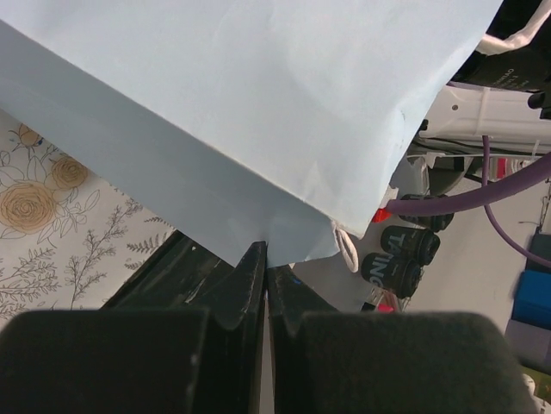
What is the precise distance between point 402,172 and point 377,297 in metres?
0.309

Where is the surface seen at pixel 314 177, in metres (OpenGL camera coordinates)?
(0.014, 0.010, -0.100)

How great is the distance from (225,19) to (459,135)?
0.418m

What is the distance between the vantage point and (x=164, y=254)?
367 mm

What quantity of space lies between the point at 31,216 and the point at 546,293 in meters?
2.156

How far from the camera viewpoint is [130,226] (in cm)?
32.9

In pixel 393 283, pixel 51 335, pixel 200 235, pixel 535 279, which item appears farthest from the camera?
pixel 535 279

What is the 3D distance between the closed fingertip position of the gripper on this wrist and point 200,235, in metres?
0.032

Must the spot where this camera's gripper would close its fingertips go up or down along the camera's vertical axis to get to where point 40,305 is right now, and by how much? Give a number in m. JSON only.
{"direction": "down", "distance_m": 0.063}

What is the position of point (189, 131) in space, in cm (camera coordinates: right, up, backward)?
(-2.5, 2.5, -10.7)

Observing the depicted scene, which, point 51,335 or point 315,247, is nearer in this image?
point 51,335

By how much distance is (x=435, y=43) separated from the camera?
4.46 inches

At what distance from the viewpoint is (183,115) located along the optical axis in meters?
0.107

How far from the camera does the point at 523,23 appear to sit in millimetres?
155

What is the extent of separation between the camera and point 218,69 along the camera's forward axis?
0.107 metres

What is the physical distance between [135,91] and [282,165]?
0.182ft

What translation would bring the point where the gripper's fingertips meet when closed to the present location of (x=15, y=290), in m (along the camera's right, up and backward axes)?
(-0.202, -0.046, -0.117)

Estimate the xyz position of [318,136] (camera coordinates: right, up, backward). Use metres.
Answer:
(0.015, 0.022, -0.102)

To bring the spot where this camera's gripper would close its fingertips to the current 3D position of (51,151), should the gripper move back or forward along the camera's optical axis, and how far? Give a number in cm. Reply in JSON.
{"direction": "forward", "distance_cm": 11.9}

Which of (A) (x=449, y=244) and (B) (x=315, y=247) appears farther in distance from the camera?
(A) (x=449, y=244)

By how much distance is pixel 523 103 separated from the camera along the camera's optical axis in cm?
39.4

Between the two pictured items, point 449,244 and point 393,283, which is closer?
point 393,283

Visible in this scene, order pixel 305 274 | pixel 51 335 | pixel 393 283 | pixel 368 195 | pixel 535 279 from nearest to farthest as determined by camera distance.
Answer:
pixel 51 335
pixel 368 195
pixel 305 274
pixel 393 283
pixel 535 279

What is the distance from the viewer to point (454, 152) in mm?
712

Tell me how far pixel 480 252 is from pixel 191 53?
210.3 cm

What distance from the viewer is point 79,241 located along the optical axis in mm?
297

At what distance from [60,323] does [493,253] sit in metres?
2.170
